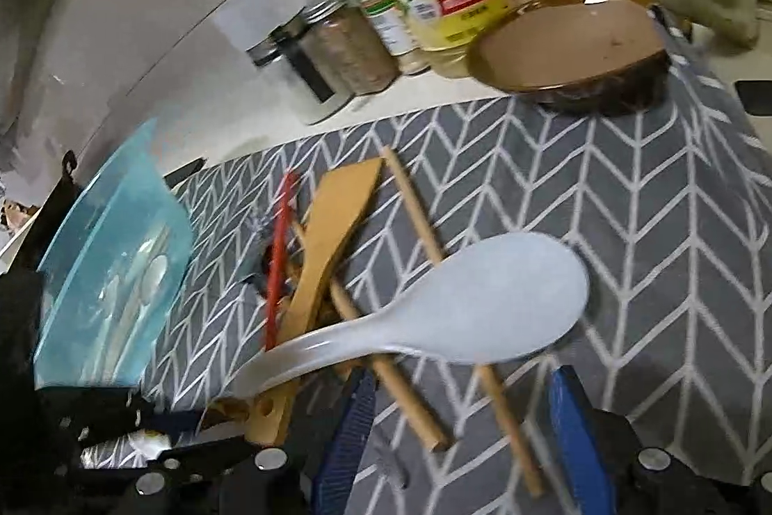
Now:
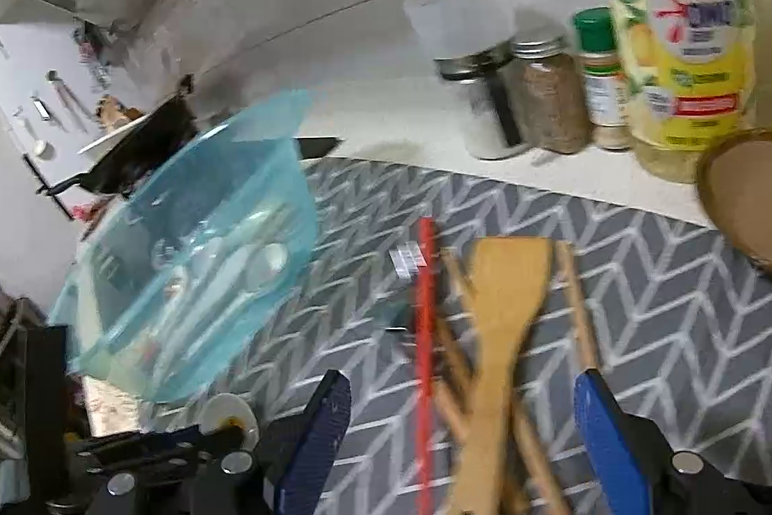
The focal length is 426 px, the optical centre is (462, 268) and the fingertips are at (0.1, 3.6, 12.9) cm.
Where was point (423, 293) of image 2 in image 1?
[275, 244]
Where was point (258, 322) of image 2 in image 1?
[159, 327]
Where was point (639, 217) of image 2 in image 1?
[436, 112]
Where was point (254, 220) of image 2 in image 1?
[144, 251]
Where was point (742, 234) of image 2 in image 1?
[525, 83]
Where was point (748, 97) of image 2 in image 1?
out of view
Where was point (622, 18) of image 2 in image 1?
out of view
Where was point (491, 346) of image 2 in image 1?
[312, 258]
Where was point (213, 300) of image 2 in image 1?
[122, 326]
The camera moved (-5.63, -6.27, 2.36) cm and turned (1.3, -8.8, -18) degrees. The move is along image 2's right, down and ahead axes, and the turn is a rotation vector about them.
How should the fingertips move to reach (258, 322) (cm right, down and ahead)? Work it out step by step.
In image 1: (159, 327)
Lens distortion: too large to triangulate
Estimated depth: about 31.7 cm
Right of the camera: about -16.7 cm
Down from the camera: about 4.4 cm
From the fingertips = (right, down, depth) - fingertips = (-16.7, 4.4, 31.7) - (0.1, 3.6, 12.9) = (-16.8, 0.8, 18.8) cm
Would the fingertips close on that exact spot? no
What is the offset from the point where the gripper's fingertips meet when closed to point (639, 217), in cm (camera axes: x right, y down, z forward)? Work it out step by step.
In image 1: (436, 112)
Lens distortion: too large to triangulate
Estimated depth: about 26.0 cm
Right of the camera: about 11.6 cm
Down from the camera: about -3.4 cm
From the fingertips = (right, down, depth) - fingertips = (11.6, -3.4, 26.0) - (0.1, 3.6, 12.9) = (11.5, -7.0, 13.1) cm
Would the fingertips close on that exact spot? no
